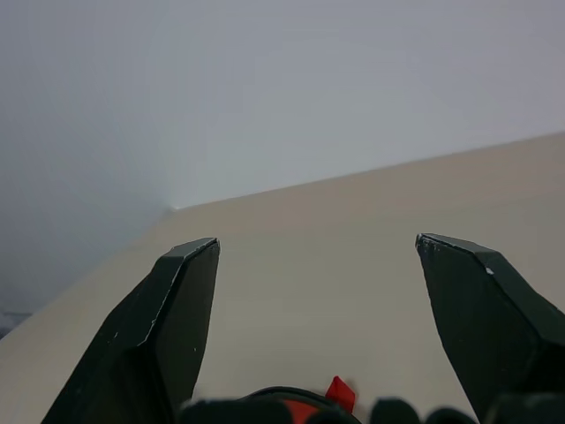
Operator: camera to the point at (515, 299) distance pls
No need to be exact.
Robot: 6 cm
Operator: camera to the point at (455, 341) distance pls
No need to be exact.
Robot: 8 cm
Operator: camera to the point at (170, 405) distance pls
No need to be exact.
Robot: 6 cm
